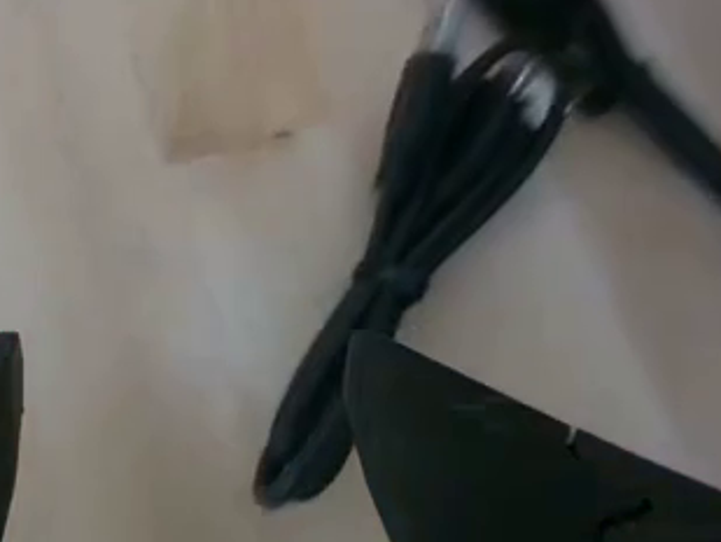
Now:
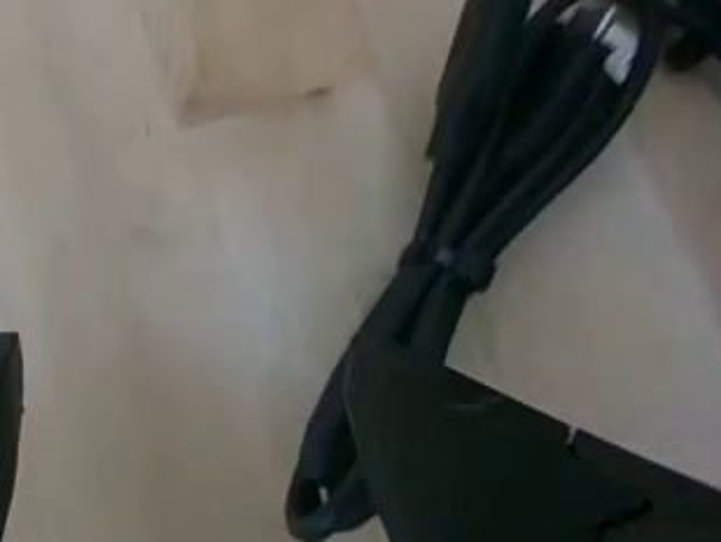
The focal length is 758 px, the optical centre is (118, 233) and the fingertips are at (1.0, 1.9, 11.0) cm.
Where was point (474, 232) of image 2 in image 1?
[412, 253]
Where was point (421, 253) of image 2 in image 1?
[370, 269]
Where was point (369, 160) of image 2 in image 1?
[324, 193]
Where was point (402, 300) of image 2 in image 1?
[354, 308]
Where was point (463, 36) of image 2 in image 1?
[404, 89]
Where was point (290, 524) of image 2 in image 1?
[256, 493]
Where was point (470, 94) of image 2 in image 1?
[411, 137]
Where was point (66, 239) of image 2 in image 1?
[69, 257]
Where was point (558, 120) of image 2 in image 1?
[483, 161]
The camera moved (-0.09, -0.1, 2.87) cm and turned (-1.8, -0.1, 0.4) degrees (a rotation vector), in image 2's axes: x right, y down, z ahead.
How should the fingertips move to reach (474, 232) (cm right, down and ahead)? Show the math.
Match in image 1: (412, 253)
Lens distortion: small
Without the rotation = (412, 253) rotated by (1.8, 0.1, -0.4) degrees = (413, 227)
Shift in x = 413 - 474 = -61 px
Pixels from centre = 413 - 118 = 295 px
Depth = (focal length × move right - pixels from centre × move ahead) / shift = (758 × (-0.09) - 295 × 2.87) / (-61) = (-68.22 - 846.65) / (-61) = -914.87 / (-61) = 15.0 cm
Right of the camera = (x - centre x) × depth / focal length = (474 - 118) × 15.0 / 758 = 7.0 cm
Down from the camera = (y - centre y) × depth / focal length = (232 - 233) × 15.0 / 758 = 0.0 cm
From the fingertips = (right, down, depth) - fingertips = (7.0, 0.0, 15.0) - (1.0, 1.9, 11.0) = (6.0, -1.9, 4.0) cm
Would the fingertips close on that exact spot? no
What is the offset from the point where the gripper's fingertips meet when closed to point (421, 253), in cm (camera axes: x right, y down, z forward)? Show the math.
Match in image 1: (370, 269)
Lens distortion: small
Without the rotation = (370, 269) rotated by (1.8, 0.1, -0.4) degrees = (371, 243)
Shift in x = 371 - 421 = -50 px
Pixels from centre = 371 - 118 = 253 px
Depth = (focal length × move right - pixels from centre × move ahead) / shift = (758 × (-0.09) - 253 × 2.87) / (-50) = (-68.22 - 726.11) / (-50) = -794.33 / (-50) = 15.9 cm
Right of the camera = (x - centre x) × depth / focal length = (421 - 118) × 15.9 / 758 = 6.4 cm
Down from the camera = (y - centre y) × depth / focal length = (253 - 233) × 15.9 / 758 = 0.4 cm
From the fingertips = (right, down, depth) - fingertips = (6.4, 0.4, 15.9) - (1.0, 1.9, 11.0) = (5.4, -1.5, 4.9) cm
Would the fingertips close on that exact spot? no
